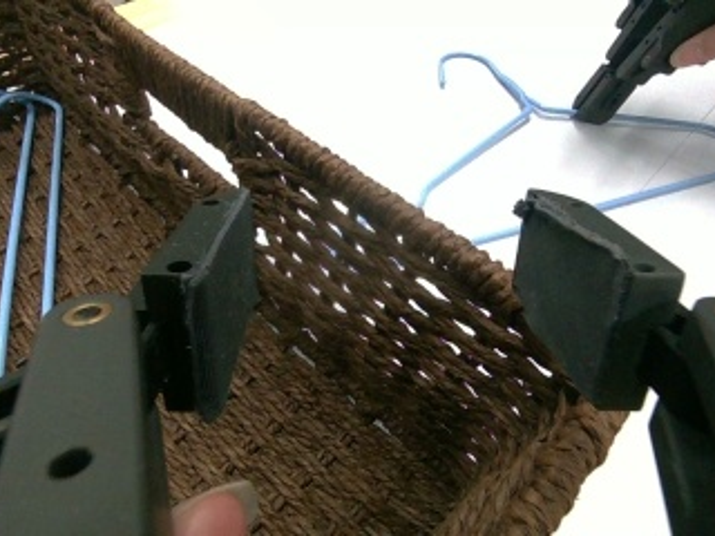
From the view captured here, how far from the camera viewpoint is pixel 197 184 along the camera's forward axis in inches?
8.92

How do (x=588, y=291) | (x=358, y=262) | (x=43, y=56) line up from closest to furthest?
(x=588, y=291) → (x=358, y=262) → (x=43, y=56)

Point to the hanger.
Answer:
(503, 128)

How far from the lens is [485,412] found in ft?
0.51

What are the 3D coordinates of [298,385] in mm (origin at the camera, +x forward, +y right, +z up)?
(224, -27, -54)

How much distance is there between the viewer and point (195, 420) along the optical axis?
20.9cm

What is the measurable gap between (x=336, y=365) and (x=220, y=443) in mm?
59

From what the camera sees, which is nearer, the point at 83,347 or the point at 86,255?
the point at 83,347

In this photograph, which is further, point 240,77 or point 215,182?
point 240,77

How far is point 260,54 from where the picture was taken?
402 millimetres

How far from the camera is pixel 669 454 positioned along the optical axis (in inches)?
2.83

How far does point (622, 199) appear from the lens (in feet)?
1.06

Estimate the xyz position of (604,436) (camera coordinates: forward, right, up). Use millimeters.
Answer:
(99, 51, -35)

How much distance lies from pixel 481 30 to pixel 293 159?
375 mm

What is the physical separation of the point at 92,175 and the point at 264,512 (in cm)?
22.5

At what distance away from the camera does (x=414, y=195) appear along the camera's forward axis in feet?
1.02

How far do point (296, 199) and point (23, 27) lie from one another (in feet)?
0.85

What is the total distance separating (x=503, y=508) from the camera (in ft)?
0.33
